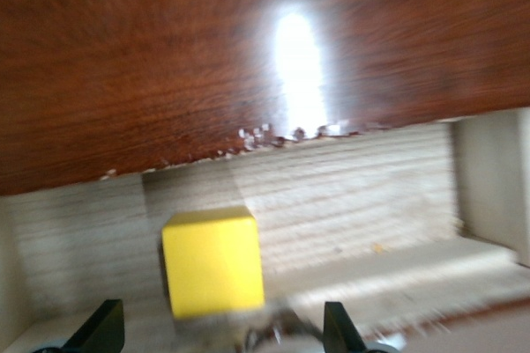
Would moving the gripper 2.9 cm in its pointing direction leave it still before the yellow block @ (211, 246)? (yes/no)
No.

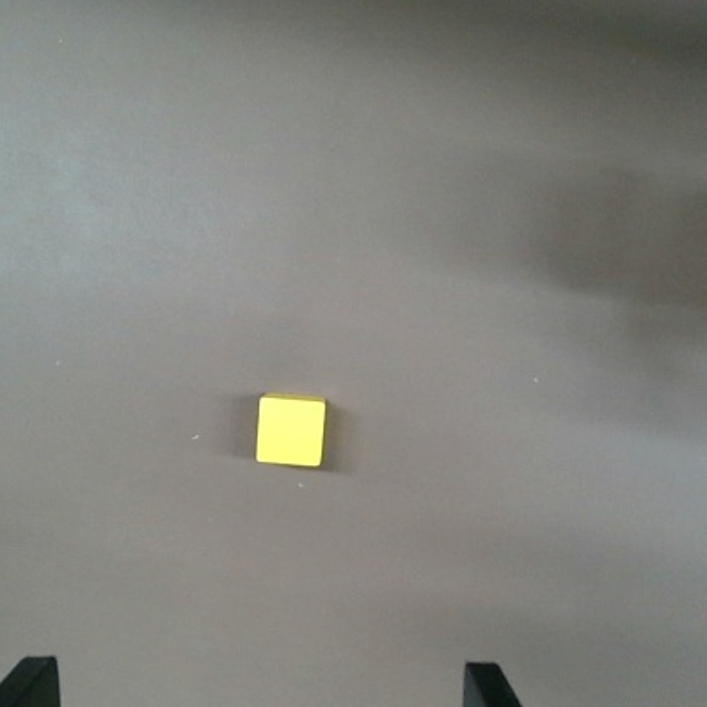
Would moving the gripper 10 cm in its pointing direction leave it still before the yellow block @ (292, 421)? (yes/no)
Yes.

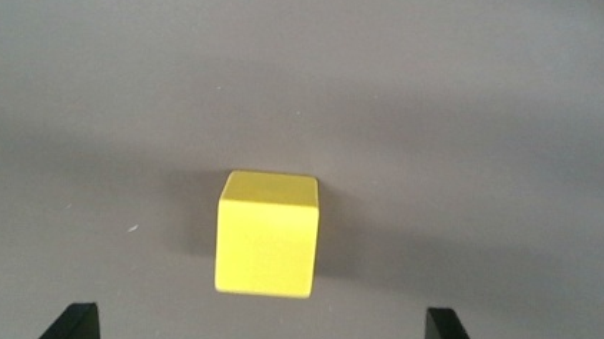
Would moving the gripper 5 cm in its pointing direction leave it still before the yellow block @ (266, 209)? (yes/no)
Yes.

